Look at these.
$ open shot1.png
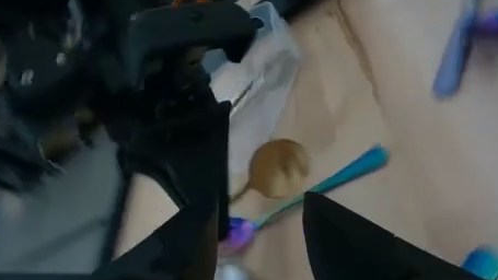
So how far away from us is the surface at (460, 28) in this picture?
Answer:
311mm.
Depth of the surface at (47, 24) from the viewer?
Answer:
195mm.
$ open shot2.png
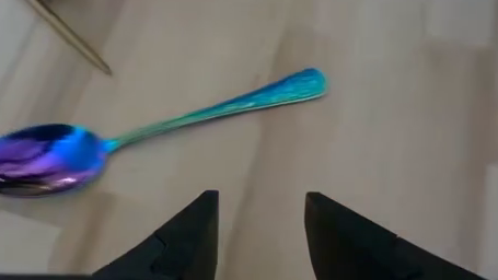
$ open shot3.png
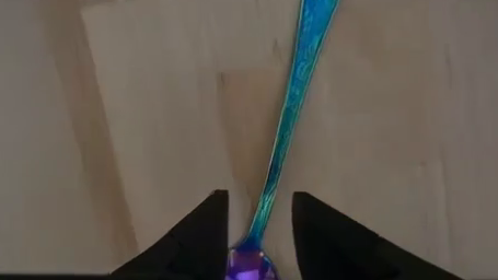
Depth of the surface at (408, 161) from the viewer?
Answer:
157mm.
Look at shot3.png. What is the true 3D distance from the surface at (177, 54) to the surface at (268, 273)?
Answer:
98mm.
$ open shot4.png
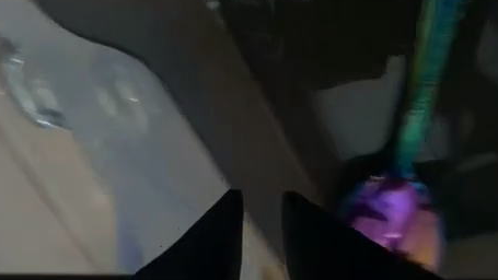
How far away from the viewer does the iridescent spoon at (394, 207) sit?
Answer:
158mm.
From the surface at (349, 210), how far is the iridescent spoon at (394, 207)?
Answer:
21mm.
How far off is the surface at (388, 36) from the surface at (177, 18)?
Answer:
86mm.
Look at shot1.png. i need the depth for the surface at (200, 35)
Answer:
153mm.
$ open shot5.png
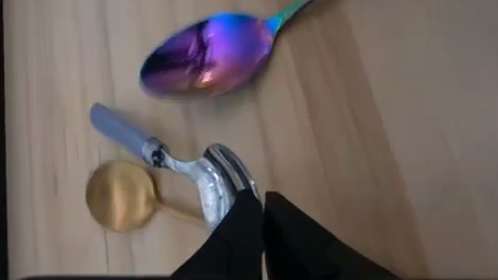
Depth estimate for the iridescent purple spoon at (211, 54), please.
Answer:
159mm.
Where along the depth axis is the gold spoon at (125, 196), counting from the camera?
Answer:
187mm.
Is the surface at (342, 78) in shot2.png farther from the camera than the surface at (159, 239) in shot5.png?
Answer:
Yes.
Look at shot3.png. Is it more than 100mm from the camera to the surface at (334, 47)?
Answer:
Yes.
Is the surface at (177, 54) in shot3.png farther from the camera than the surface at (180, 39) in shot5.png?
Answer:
No.
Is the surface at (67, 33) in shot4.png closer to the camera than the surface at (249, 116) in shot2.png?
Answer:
Yes.
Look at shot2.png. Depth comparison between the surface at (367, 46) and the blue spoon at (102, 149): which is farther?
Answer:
The surface at (367, 46).
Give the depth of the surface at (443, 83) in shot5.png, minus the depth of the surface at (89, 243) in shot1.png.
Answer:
-2285mm.
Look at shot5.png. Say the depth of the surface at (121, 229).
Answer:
184mm.
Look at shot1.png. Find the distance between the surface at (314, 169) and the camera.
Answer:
336mm.
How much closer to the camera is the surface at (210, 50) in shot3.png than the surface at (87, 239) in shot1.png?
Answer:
2332mm.
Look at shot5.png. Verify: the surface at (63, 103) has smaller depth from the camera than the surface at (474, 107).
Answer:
No.
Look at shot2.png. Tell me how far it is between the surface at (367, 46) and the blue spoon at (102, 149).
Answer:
177mm.
